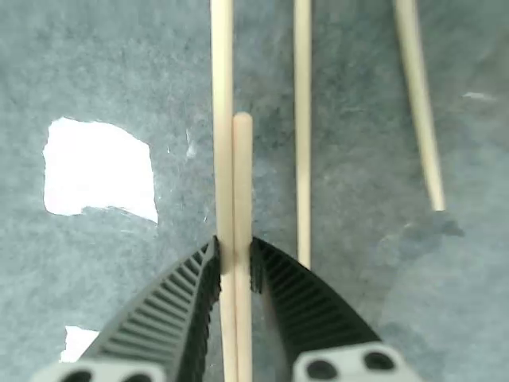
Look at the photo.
gripper opening for the scrap (millimetres) = 46
distance camera to the scrap (millimetres) = 159
